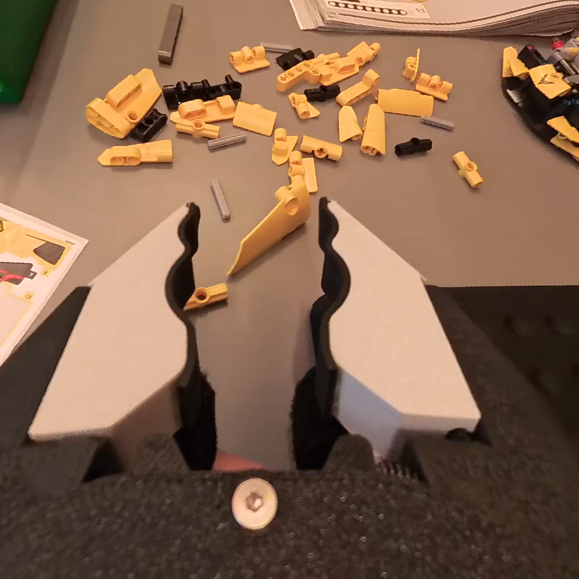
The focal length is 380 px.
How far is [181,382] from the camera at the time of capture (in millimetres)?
71

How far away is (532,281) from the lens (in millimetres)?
224

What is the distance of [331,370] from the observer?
3.03 inches

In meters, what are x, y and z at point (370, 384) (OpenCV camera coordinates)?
(0.014, 0.016, 0.073)

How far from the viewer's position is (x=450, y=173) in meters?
0.240

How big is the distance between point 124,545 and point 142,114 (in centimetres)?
20.5

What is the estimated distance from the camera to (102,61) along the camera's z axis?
0.208m

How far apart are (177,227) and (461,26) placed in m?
0.322

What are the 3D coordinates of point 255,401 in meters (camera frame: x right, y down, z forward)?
(-0.016, 0.045, 0.166)

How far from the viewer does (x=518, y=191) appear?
249 mm

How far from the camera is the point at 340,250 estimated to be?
4.19 inches

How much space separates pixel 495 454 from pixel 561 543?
12 millimetres

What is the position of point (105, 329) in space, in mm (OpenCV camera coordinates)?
(-40, 8, 79)

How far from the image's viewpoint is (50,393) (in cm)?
6.8

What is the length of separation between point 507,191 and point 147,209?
22.2 cm

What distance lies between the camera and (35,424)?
63 millimetres

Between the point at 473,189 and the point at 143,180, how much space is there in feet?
0.652
